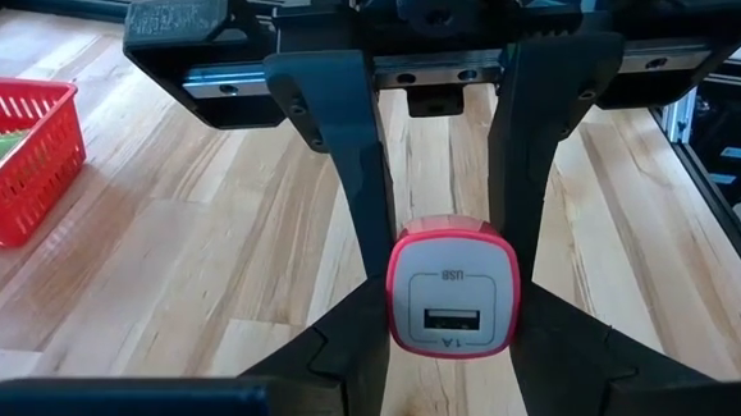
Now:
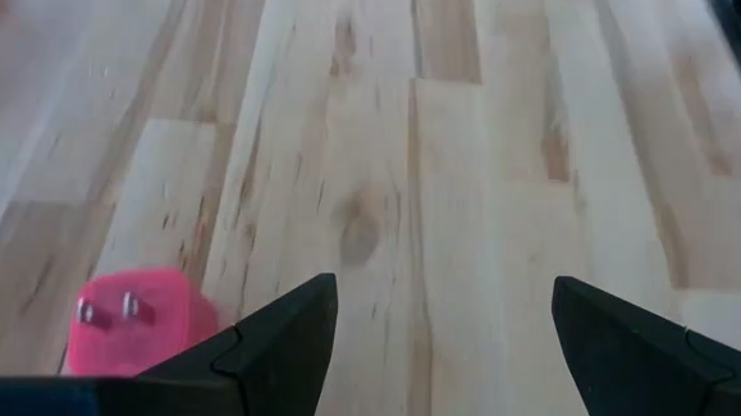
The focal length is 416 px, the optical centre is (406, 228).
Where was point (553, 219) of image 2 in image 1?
out of view
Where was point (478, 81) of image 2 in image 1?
hidden
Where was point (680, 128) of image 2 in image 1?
[703, 330]
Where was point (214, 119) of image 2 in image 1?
[286, 321]
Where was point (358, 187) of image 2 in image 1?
[411, 390]
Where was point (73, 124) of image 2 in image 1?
[169, 323]
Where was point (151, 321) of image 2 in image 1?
out of view
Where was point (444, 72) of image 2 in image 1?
hidden
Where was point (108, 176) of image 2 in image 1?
[193, 374]
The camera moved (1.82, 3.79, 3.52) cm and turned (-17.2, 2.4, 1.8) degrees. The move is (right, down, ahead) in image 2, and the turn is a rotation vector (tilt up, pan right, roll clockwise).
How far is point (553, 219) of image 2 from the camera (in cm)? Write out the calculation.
In image 1: out of view, so can't triangulate
Depth by eye ≈ 21.2 cm
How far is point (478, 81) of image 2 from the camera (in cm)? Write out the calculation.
In image 1: hidden, so can't triangulate
Depth by eye ≈ 24.6 cm
